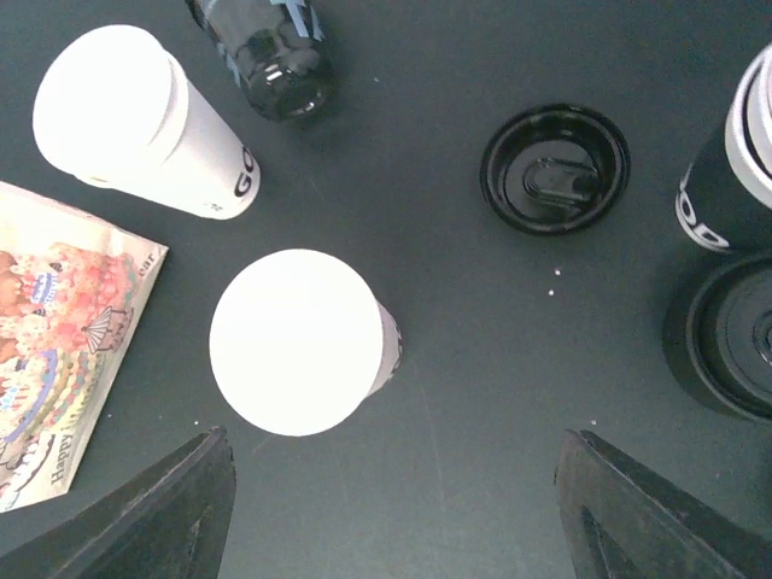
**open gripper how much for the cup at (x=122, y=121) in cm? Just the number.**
8.1

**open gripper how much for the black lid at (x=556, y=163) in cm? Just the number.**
8.6

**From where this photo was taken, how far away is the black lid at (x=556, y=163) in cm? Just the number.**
31.3

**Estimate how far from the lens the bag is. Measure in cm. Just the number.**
29.9

